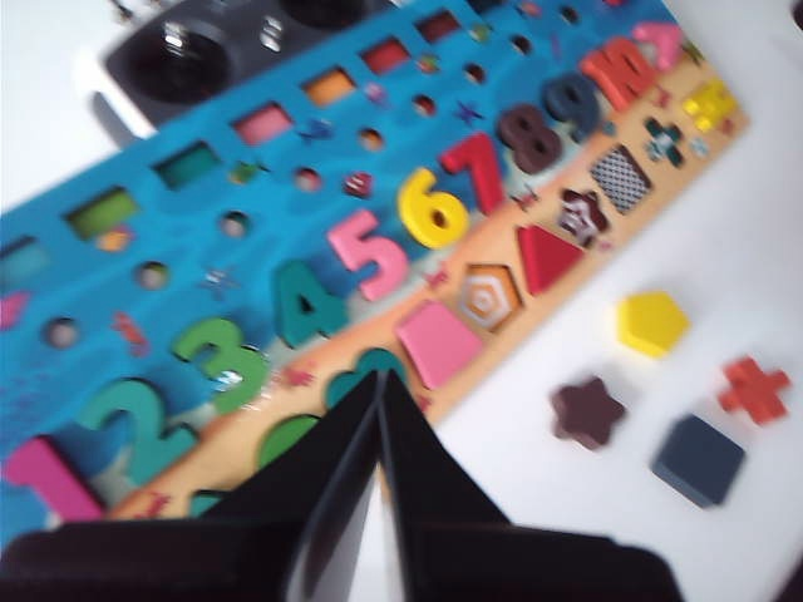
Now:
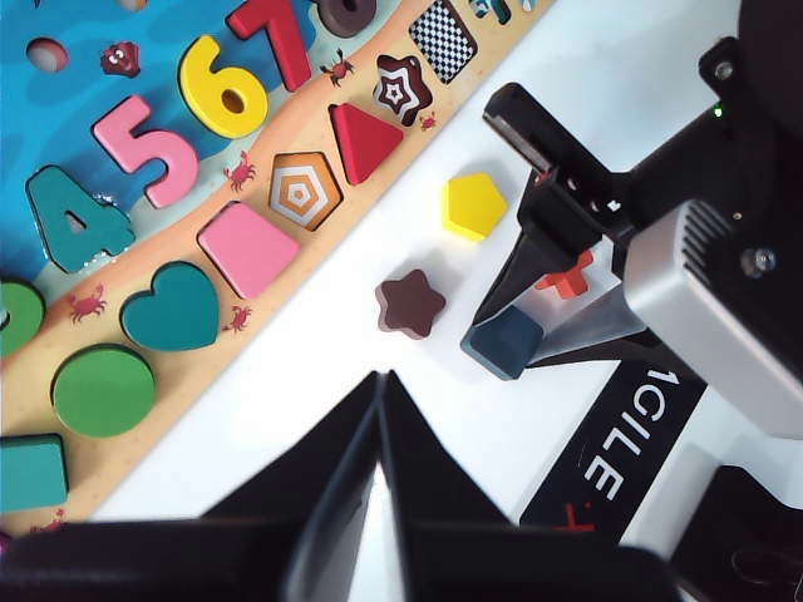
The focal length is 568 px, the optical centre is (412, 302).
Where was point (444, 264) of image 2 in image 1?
[624, 376]
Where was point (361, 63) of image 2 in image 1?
[546, 195]
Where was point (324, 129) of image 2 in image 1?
[511, 247]
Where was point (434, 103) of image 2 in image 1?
[612, 230]
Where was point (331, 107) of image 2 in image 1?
[519, 229]
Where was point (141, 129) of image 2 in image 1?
[365, 237]
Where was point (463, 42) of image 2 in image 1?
[640, 182]
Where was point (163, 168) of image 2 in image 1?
[376, 268]
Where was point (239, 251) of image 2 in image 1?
[430, 343]
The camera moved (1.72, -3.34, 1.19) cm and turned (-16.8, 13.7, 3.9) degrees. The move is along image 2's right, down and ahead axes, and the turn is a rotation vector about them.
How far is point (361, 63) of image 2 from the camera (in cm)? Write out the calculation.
Same point in image 1: (546, 195)
Lens distortion: small
Without the rotation = (546, 195) rotated by (16.8, -13.7, -3.9) degrees = (399, 7)
Disparity in y = 7 − 63 = -56 px
Pixels from centre = 7 − 302 = -295 px
Depth = (focal length × move down − pixels from centre × move ahead) ÷ disparity = (568 × (-3.34) − (-295) × 1.19) ÷ (-56) = (-1897.12 − (-351.05)) ÷ (-56) = -1546.07 ÷ (-56) = 27.6 cm
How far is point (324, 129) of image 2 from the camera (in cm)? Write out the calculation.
Same point in image 1: (511, 247)
Lens distortion: small
Without the rotation = (511, 247) rotated by (16.8, -13.7, -3.9) degrees = (365, 67)
Disparity in y = 67 − 129 = -62 px
Pixels from centre = 67 − 302 = -235 px
Depth = (focal length × move down − pixels from centre × move ahead) ÷ disparity = (568 × (-3.34) − (-235) × 1.19) ÷ (-62) = (-1897.12 − (-279.65)) ÷ (-62) = -1617.47 ÷ (-62) = 26.1 cm
